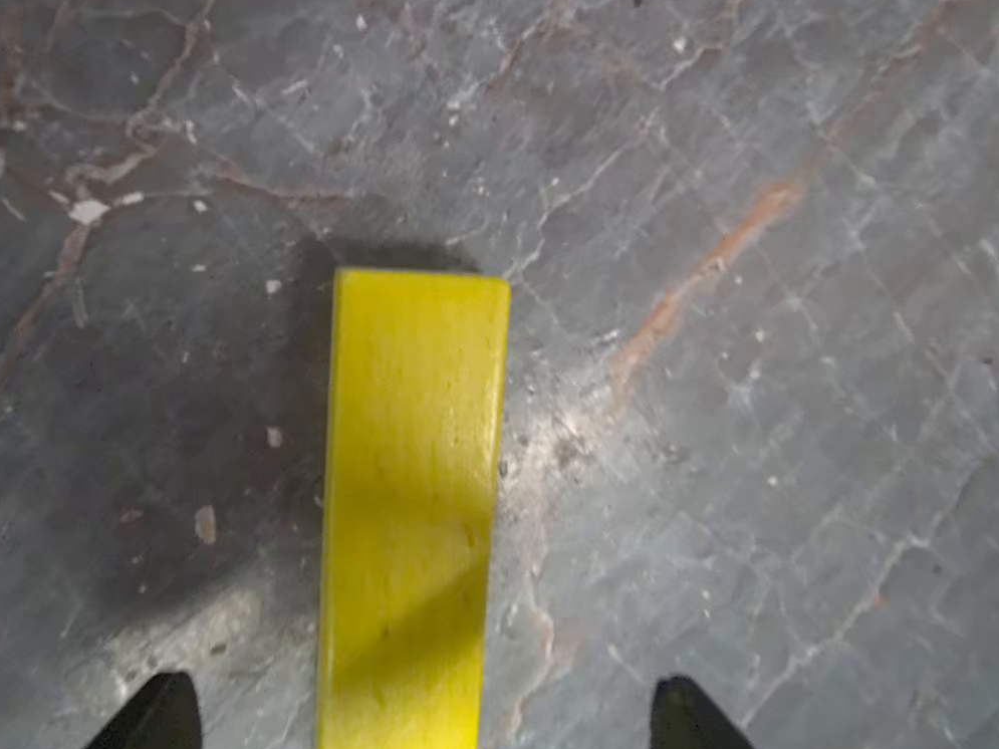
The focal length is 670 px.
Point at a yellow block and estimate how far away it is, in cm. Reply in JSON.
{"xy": [419, 324], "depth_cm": 11.0}
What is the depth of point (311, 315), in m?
0.12
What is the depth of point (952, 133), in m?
0.14
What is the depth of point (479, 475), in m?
0.11
